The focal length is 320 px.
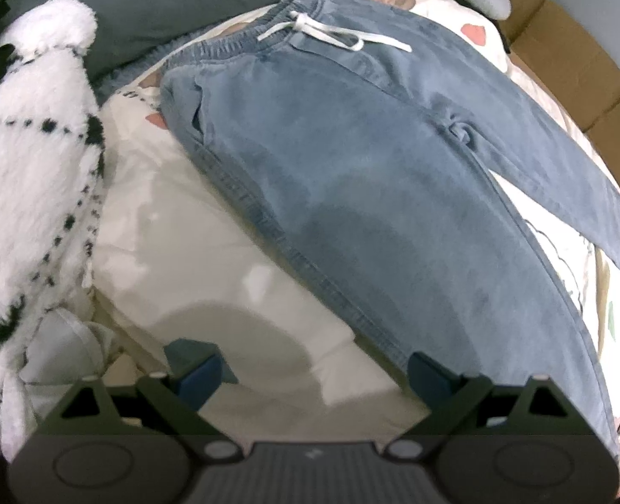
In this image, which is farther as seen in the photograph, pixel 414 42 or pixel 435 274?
pixel 414 42

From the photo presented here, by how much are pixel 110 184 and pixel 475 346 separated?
0.412 metres

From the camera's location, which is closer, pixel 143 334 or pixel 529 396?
pixel 529 396

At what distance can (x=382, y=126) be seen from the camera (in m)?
0.341

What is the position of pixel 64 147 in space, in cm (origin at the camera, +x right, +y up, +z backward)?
(-18.5, 8.5, -17.5)

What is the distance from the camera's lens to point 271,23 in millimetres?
357

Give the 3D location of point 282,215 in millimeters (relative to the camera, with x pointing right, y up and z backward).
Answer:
(-25, 33, -280)

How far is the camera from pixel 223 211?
0.947 ft

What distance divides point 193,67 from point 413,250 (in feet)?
1.038

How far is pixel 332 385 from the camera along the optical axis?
10.34 inches

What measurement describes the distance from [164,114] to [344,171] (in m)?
0.208

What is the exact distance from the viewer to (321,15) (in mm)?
382

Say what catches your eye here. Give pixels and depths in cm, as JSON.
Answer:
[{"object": "sheet", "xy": [198, 255], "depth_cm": 27.3}, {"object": "jeans", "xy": [359, 187], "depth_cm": 31.3}]

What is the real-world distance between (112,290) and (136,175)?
119 mm

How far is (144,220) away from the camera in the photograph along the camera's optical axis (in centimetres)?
27.1

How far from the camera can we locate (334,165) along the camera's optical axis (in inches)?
12.48

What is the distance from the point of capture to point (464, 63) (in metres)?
0.411
